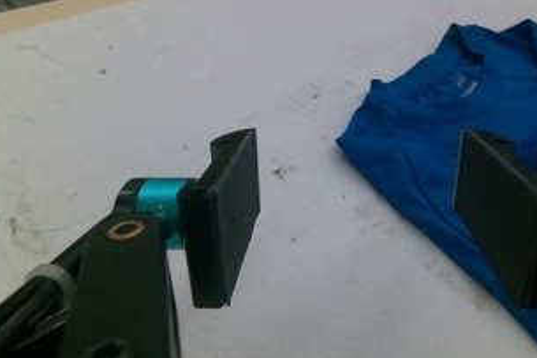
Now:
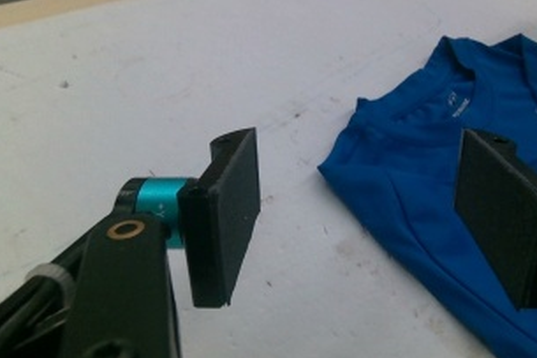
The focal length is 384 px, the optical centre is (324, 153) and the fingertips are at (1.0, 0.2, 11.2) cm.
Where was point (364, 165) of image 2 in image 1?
[379, 138]
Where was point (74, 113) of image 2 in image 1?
[113, 96]
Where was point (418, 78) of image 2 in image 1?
[428, 63]
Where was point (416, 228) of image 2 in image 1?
[427, 192]
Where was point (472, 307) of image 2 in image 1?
[479, 260]
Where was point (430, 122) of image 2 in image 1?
[440, 101]
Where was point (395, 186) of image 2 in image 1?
[407, 156]
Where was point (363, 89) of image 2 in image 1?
[377, 72]
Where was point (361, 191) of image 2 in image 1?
[376, 161]
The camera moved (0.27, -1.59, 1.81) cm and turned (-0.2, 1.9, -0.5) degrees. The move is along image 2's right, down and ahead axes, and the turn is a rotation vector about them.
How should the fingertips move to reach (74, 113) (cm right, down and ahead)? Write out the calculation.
In image 1: (113, 96)
Lens distortion: small
Corrected for the turn = (113, 96) rotated by (0.2, -1.9, 0.5) degrees = (97, 92)
Disparity in x = 97 − 74 = 23 px
Pixels from centre = 97 − 324 = -227 px
Depth = (focal length × move right − pixels from centre × move ahead) ÷ disparity = (384 × 0.27 − (-227) × 1.81) ÷ 23 = (103.68 − (-410.87)) ÷ 23 = 514.55 ÷ 23 = 22.4 cm
Right of the camera = (x − centre x) × depth ÷ focal length = (74 − 324) × 22.4 ÷ 384 = -14.6 cm
Down from the camera = (y − centre y) × depth ÷ focal length = (113 − 153) × 22.4 ÷ 384 = -2.3 cm
From the fingertips = (right, down, depth) − fingertips = (-14.6, -2.3, 22.4) − (1.0, 0.2, 11.2) = (-15.6, -2.5, 11.2) cm
Would the fingertips close on that exact spot? no
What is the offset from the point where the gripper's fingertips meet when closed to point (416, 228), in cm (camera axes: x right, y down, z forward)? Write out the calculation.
In image 1: (427, 192)
Lens distortion: small
Corrected for the turn = (427, 192) rotated by (0.2, -1.9, 0.5) degrees = (413, 191)
Disparity in y = 191 − 228 = -37 px
Pixels from centre = 191 − 153 = 38 px
Depth = (focal length × move down − pixels from centre × move ahead) ÷ disparity = (384 × (-1.59) − 38 × 1.81) ÷ (-37) = (-610.56 − 68.78) ÷ (-37) = -679.34 ÷ (-37) = 18.4 cm
Right of the camera = (x − centre x) × depth ÷ focal length = (416 − 324) × 18.4 ÷ 384 = 4.4 cm
Down from the camera = (y − centre y) × depth ÷ focal length = (228 − 153) × 18.4 ÷ 384 = 3.6 cm
From the fingertips = (right, down, depth) − fingertips = (4.4, 3.6, 18.4) − (1.0, 0.2, 11.2) = (3.4, 3.4, 7.2) cm
Would the fingertips close on that exact spot? no
